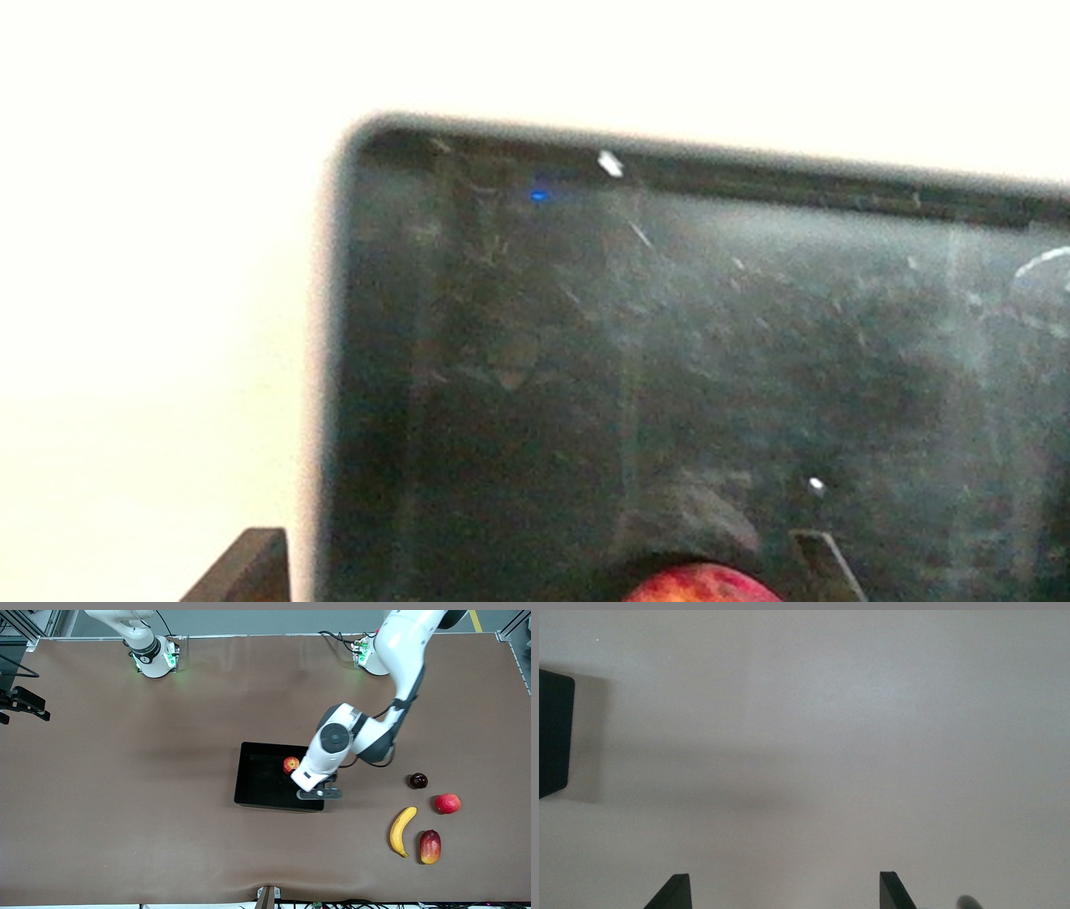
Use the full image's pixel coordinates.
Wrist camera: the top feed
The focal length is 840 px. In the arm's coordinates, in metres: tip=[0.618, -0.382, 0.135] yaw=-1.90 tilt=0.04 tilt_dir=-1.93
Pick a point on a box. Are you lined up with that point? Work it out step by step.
Box: at (334, 380)
Where the gripper would land: (547, 398)
Offset right in the picture ~ -0.052 m
Offset up in the picture ~ 0.029 m
Picture right, in the arm's axes = (cos(yaw), sin(yaw)) = (cos(-1.90), sin(-1.90)) = (-0.323, -0.946)
Picture up, in the arm's axes = (-sin(yaw), cos(yaw)) = (0.946, -0.323)
Move = offset right * picture right + offset up * picture up = -0.052 * (-0.323, -0.946) + 0.029 * (0.946, -0.323) = (0.044, 0.040) m
Target = tip + move = (0.618, -0.382) + (0.044, 0.040) = (0.662, -0.342) m
Distance to move = sqrt(0.044**2 + 0.040**2) = 0.059 m
Lined up (within 0.02 m)? 0.059 >= 0.02, so no
